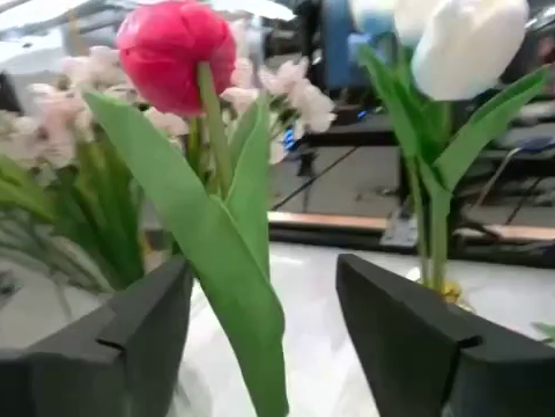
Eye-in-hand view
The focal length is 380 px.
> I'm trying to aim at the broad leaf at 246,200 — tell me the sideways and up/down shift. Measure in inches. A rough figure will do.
Just 0 in to the left and 1 in up.
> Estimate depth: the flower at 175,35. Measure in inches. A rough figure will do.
Around 4 in.
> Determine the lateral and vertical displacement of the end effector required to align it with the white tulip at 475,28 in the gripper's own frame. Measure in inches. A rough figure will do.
I'd say 3 in to the right and 3 in up.
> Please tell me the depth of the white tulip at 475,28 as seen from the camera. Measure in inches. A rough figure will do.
Depth: 6 in.
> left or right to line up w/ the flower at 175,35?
Left!
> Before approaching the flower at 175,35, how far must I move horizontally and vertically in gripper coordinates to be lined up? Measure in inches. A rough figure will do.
In the tool frame, pointing the fingers straight at the flower at 175,35 calls for a shift of 1 in to the left and 3 in up.
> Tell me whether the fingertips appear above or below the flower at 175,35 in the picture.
In the picture, the fingertips are below the flower at 175,35.
